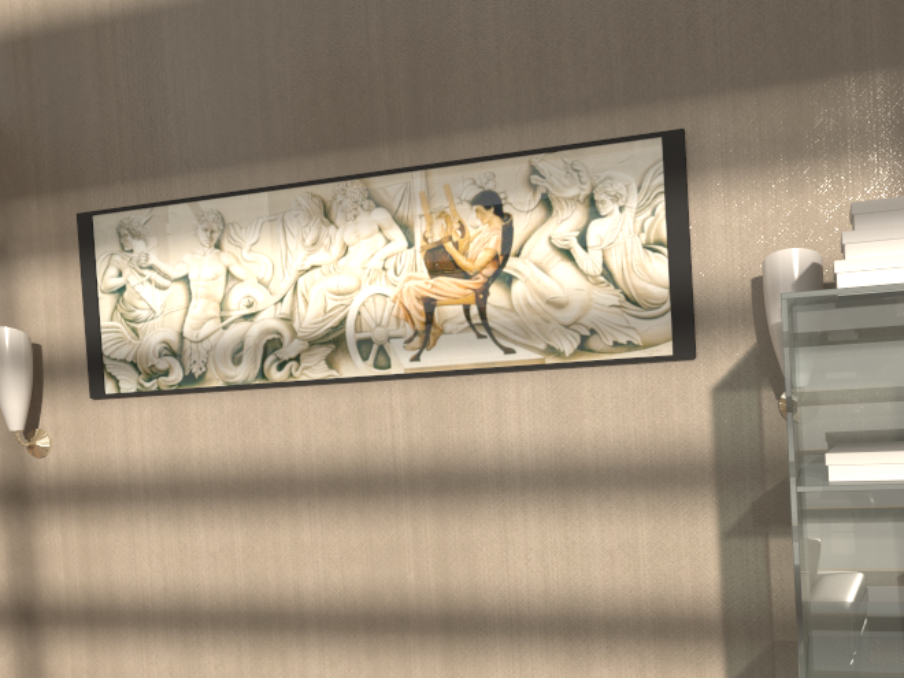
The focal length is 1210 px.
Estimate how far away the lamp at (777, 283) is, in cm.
246.5
